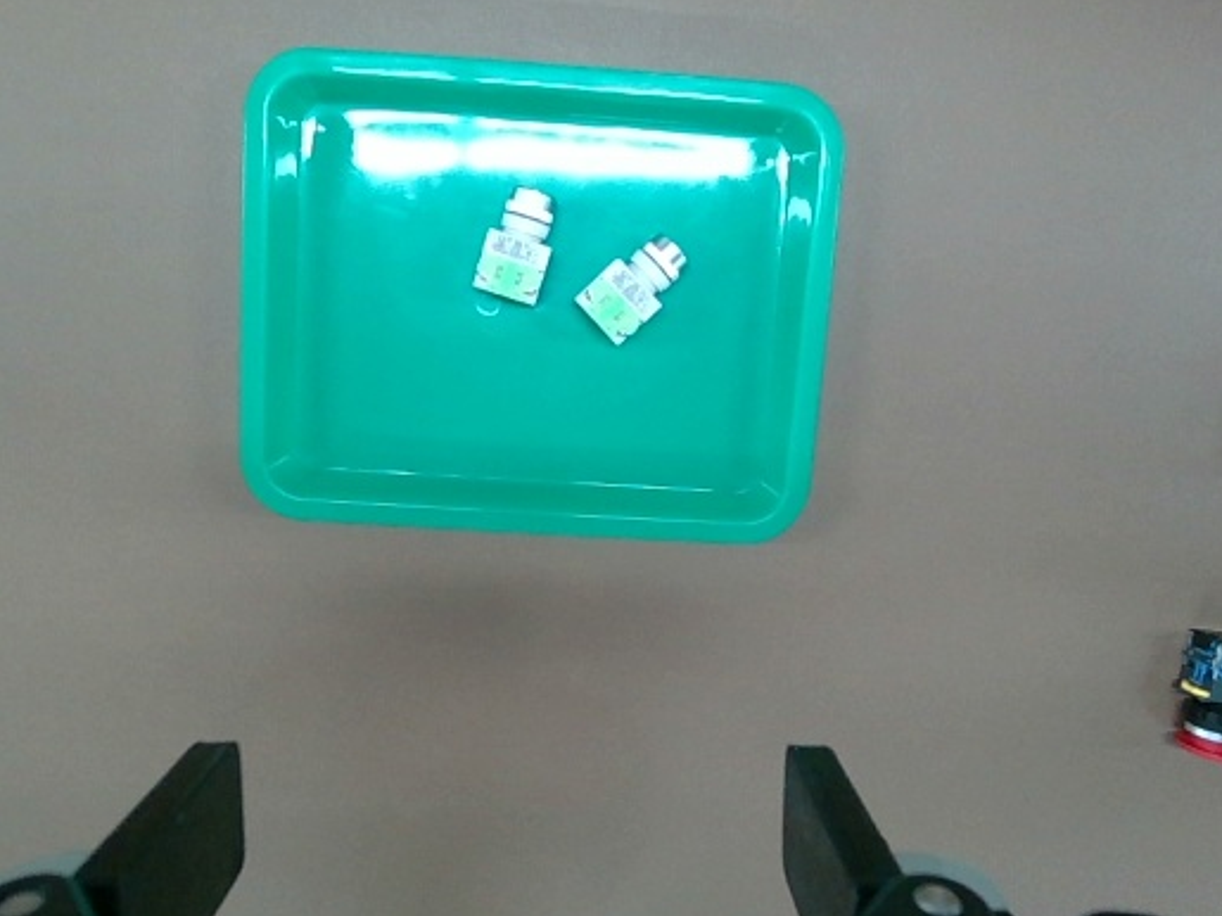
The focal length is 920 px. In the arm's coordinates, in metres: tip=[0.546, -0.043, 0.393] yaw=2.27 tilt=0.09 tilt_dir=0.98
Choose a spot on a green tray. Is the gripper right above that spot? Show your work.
Green tray: at (406, 397)
Going straight down, the gripper lands at: (540, 404)
Offset right in the picture ≈ -0.081 m
Offset up in the picture ≈ 0.007 m
Picture right, in the arm's axes = (cos(yaw), sin(yaw)) = (cos(2.27), sin(2.27)) = (-0.644, 0.765)
Picture up, in the arm's axes = (-sin(yaw), cos(yaw)) = (-0.765, -0.644)
Move = offset right · picture right + offset up · picture up = -0.081 · (-0.644, 0.765) + 0.007 · (-0.765, -0.644) = (0.047, -0.066) m
Goal = tip + move = (0.546, -0.043) + (0.047, -0.066) = (0.593, -0.109) m
Distance to move = √(0.047² + (-0.066)²) = 0.081 m
Lined up (within 0.02 m)? 0.081 ≥ 0.02, so no
